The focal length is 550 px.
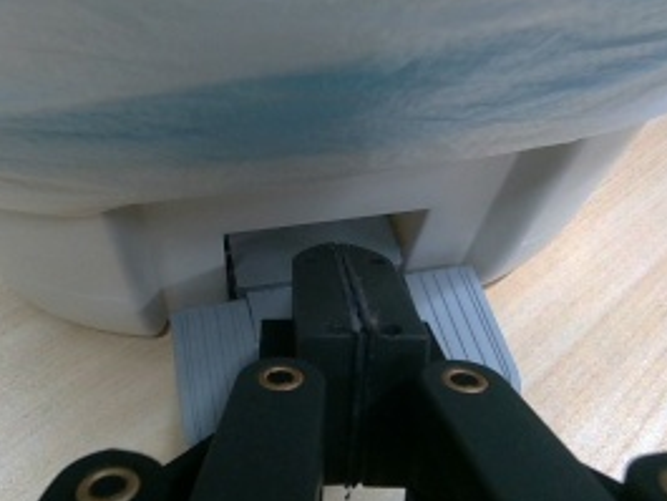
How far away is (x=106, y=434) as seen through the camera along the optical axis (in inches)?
4.21

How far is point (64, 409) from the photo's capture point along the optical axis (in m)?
0.109

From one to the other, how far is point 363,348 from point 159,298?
4.2 cm

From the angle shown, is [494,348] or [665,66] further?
[494,348]

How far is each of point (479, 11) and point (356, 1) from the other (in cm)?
1.1

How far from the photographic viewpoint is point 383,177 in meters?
0.096

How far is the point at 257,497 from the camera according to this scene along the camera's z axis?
2.01 inches

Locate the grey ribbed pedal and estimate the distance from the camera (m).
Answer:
(210, 356), 0.089 m

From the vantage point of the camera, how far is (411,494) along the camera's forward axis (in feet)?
0.245

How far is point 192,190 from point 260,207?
26 millimetres

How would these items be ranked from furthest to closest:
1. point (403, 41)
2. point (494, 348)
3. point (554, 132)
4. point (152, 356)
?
point (152, 356), point (494, 348), point (554, 132), point (403, 41)

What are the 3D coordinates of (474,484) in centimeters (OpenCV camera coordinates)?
(1.4, 2.3, 5.6)

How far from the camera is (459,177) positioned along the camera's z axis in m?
0.101

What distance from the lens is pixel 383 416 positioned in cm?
7.8

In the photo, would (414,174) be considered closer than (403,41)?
No

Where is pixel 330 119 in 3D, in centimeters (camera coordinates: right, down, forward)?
(0.0, -1.4, 5.8)

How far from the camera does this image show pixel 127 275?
0.092m

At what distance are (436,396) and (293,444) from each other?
2.0cm
